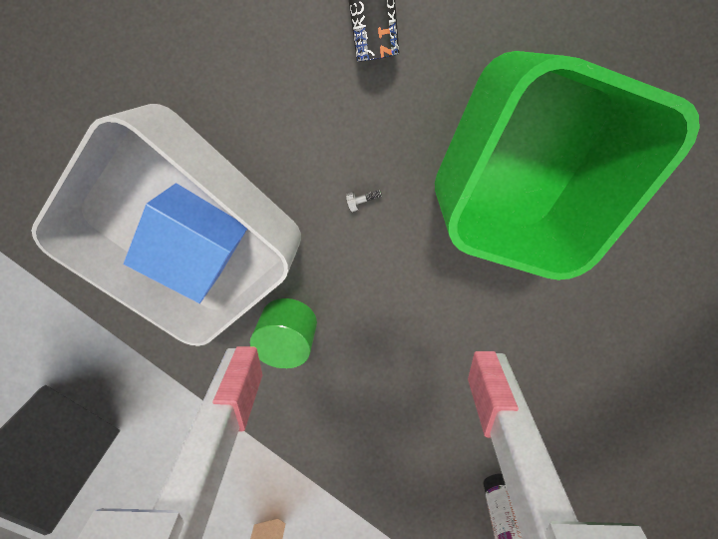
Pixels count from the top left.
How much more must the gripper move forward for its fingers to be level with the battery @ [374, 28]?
13.5 cm.
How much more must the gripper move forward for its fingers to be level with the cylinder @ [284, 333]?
12.8 cm.
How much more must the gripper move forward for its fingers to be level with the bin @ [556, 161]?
15.4 cm.
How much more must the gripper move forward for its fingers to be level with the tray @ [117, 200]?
16.8 cm.
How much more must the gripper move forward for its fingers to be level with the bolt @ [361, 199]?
15.3 cm.
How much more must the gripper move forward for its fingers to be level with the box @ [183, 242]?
12.3 cm.
